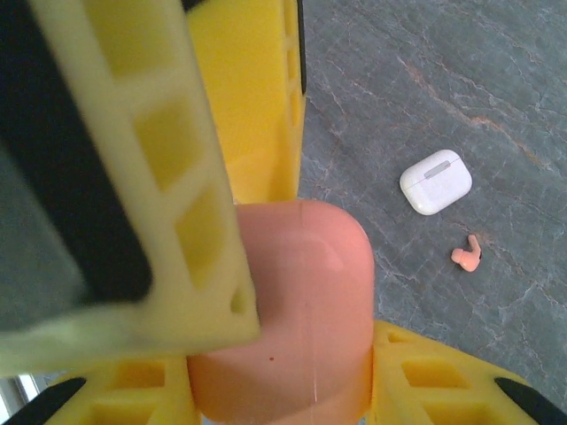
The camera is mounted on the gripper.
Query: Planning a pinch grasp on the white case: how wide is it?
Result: ~5.8cm
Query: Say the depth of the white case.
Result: ~28.9cm
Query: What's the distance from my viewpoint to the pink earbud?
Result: ~28.8cm
